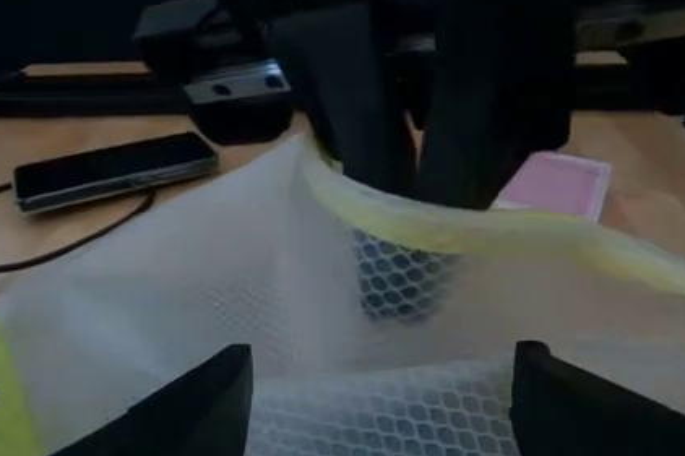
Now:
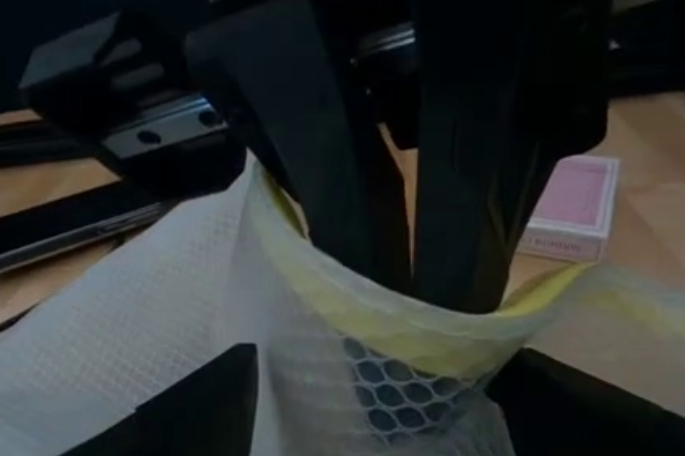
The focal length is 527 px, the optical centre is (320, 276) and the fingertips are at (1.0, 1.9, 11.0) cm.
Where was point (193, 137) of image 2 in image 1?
[257, 94]
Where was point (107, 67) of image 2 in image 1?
[205, 29]
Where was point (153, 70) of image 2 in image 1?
[232, 37]
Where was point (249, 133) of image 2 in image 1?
[308, 100]
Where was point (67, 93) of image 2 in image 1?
[167, 46]
